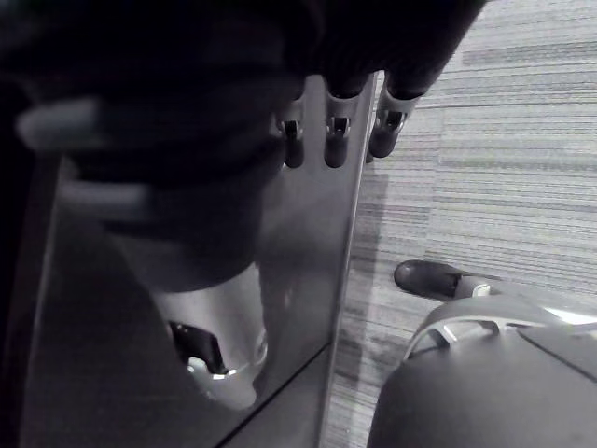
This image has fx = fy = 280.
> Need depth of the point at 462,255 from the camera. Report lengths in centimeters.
55.8 centimeters
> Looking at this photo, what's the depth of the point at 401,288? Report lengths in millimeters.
573 millimeters
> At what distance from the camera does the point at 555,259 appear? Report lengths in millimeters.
502 millimeters
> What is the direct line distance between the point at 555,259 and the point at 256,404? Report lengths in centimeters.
59.6 centimeters
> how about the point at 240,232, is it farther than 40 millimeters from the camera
Yes
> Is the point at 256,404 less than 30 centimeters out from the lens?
Yes
